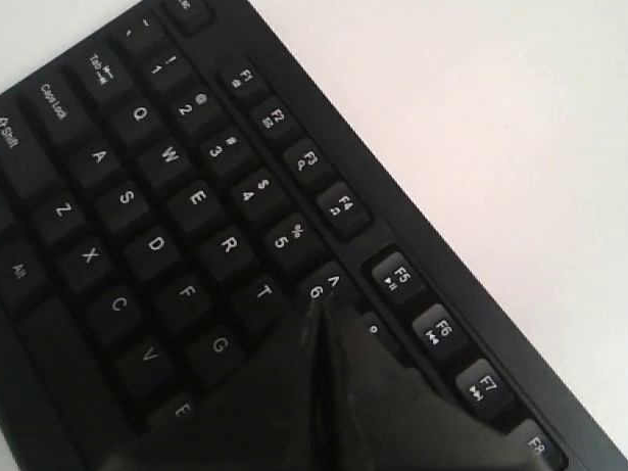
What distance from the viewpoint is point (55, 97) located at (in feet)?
0.581

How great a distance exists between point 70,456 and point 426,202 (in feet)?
0.453

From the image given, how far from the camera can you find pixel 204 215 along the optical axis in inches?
6.43

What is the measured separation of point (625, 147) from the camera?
17.8 centimetres

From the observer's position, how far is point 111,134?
0.174 metres

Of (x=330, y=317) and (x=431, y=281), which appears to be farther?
(x=431, y=281)

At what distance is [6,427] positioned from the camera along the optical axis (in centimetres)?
15.9

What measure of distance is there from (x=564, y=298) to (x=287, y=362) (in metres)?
0.120

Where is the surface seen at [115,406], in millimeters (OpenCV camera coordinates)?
(-59, 50, 152)

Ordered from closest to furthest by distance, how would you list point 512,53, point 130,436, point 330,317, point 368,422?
point 368,422 → point 330,317 → point 130,436 → point 512,53

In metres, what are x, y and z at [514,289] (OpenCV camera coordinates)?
(0.067, 0.018, 0.169)

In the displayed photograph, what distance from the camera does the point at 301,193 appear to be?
16.6cm

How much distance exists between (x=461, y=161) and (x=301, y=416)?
0.450 feet

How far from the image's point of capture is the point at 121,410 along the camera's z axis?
0.498 feet

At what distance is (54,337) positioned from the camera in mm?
159

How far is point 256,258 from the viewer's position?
6.29 inches

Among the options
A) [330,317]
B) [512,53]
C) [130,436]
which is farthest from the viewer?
[512,53]

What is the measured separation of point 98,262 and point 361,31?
0.427 ft

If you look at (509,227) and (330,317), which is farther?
(509,227)

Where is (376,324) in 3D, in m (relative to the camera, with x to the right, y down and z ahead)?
(0.019, 0.026, 0.151)

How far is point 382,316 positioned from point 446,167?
0.063 meters

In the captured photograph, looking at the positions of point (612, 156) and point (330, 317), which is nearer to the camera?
point (330, 317)

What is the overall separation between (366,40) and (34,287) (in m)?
0.148
